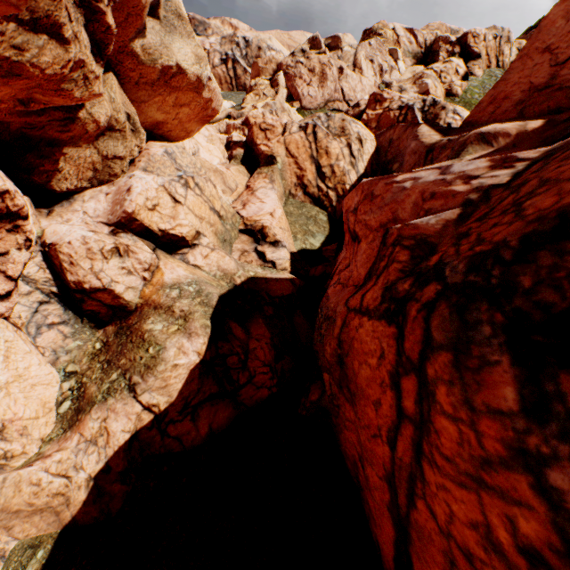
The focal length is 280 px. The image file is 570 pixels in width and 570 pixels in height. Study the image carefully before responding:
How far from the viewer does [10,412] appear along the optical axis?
931 centimetres

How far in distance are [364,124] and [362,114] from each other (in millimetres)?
3536

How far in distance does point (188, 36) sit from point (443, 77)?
153ft

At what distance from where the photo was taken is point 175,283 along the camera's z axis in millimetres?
12750

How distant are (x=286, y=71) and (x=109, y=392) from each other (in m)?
41.5

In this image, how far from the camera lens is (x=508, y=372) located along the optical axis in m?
4.01

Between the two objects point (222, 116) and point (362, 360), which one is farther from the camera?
point (222, 116)

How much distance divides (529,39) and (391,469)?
3302 centimetres

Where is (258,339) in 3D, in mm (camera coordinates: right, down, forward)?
(-1171, 2441, 12703)

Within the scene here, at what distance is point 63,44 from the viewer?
8633 mm

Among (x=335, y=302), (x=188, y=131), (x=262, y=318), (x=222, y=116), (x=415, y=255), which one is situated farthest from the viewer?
(x=222, y=116)

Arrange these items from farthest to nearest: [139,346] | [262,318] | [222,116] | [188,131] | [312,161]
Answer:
1. [222,116]
2. [312,161]
3. [188,131]
4. [262,318]
5. [139,346]

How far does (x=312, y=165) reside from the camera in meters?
24.8

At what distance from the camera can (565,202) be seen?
4.21 metres

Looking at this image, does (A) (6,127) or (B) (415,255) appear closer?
(B) (415,255)

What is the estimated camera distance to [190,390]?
11070 millimetres

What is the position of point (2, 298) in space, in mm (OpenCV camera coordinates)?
(-9813, 479, 9891)

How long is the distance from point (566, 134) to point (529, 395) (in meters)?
15.6

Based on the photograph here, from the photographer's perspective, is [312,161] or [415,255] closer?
[415,255]

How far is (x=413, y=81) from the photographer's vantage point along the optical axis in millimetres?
41969

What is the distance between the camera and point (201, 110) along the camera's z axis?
55.7 feet

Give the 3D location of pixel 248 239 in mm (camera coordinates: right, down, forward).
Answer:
(-2446, -3035, 18859)

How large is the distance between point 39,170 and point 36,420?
10090 mm
